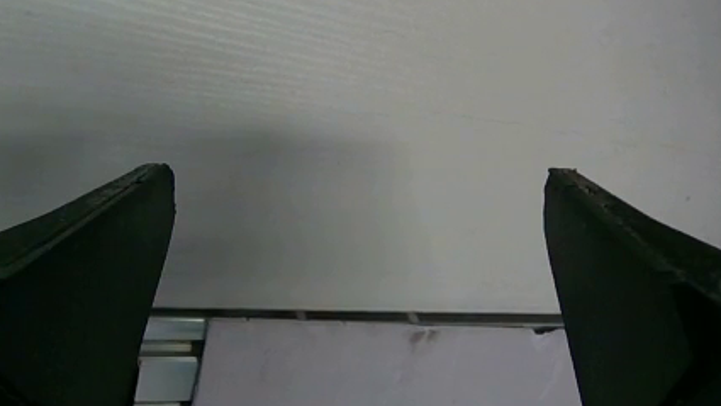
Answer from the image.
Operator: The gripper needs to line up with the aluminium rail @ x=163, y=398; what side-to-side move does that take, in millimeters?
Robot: Laterally, the aluminium rail @ x=163, y=398 lies away from the gripper tips by 82 mm left.
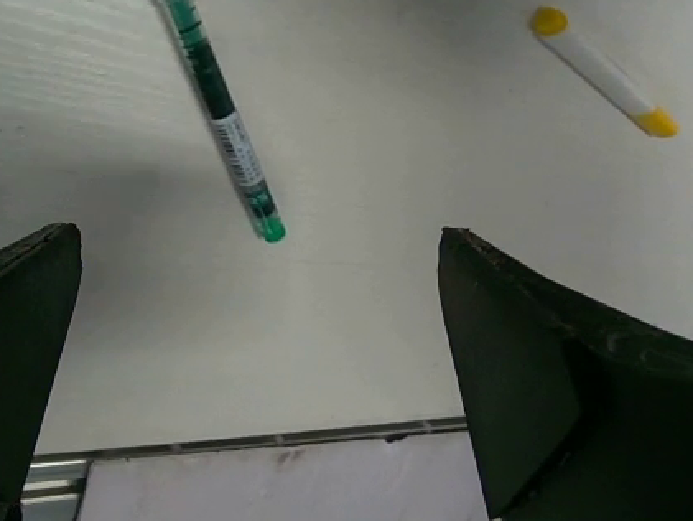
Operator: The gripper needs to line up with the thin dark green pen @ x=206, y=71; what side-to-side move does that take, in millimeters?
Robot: Laterally, the thin dark green pen @ x=206, y=71 lies away from the gripper tips by 19 mm left.
